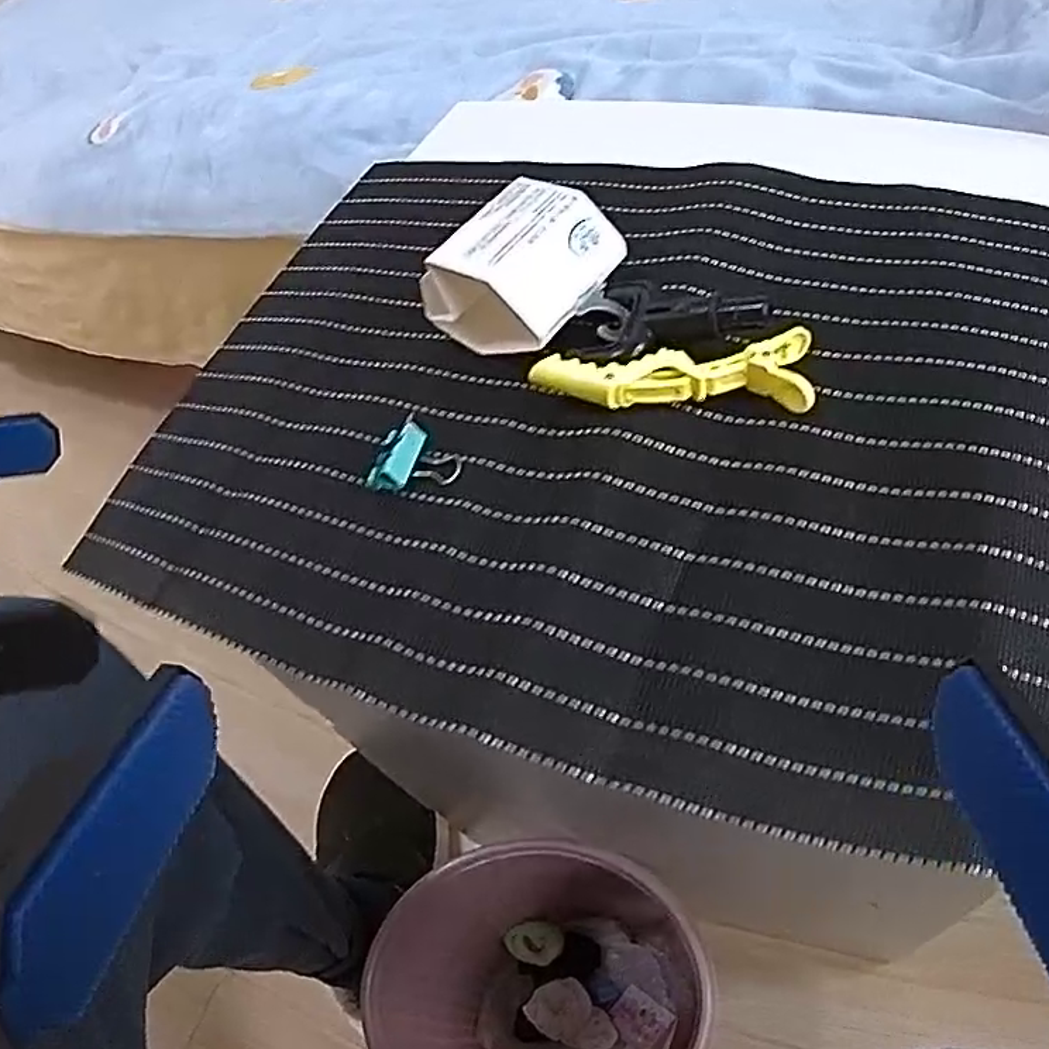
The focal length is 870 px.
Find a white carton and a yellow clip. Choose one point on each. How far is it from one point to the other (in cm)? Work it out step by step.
White carton: pixel (520, 278), depth ≈ 33.1 cm
Yellow clip: pixel (683, 377), depth ≈ 31.2 cm
Difference across the image ≈ 7.1 cm
Depth difference = 33.1 − 31.2 = 1.9 cm
Distance = √(difference across the image² + depth difference²) = √(7.1² + 1.9²) = 7.3 cm
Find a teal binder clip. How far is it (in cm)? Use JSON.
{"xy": [403, 457], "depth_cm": 32.7}
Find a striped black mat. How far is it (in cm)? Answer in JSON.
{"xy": [711, 588], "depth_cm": 27.0}
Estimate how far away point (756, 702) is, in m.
0.241
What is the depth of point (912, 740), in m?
0.221
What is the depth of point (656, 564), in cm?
27.9
